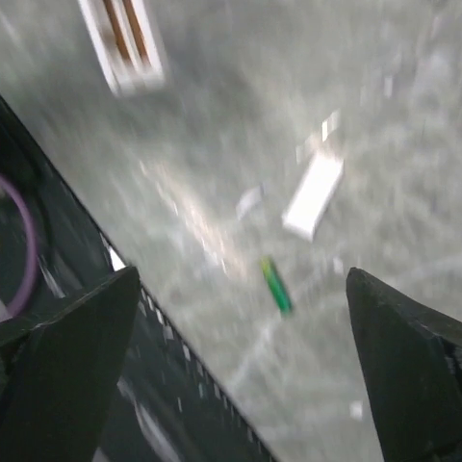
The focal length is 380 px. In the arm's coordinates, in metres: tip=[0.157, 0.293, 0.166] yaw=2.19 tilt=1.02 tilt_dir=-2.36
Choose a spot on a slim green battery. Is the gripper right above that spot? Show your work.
Slim green battery: at (271, 276)
Going straight down, the gripper lands at: (300, 275)
Offset right in the image ≈ -0.022 m
Offset up in the image ≈ -0.002 m
Image right, in the arm's axes = (cos(yaw), sin(yaw)) = (cos(2.19), sin(2.19)) = (-0.580, 0.814)
Image up, in the arm's axes = (-sin(yaw), cos(yaw)) = (-0.814, -0.580)
Move = offset right × image right + offset up × image up = -0.022 × (-0.580, 0.814) + (-0.002) × (-0.814, -0.580) = (0.014, -0.017) m
Target = tip + move = (0.157, 0.293) + (0.014, -0.017) = (0.171, 0.276) m
Length of the move = √(0.014² + (-0.017)²) = 0.022 m
Lined up (within 0.02 m)? 0.022 ≥ 0.02, so no
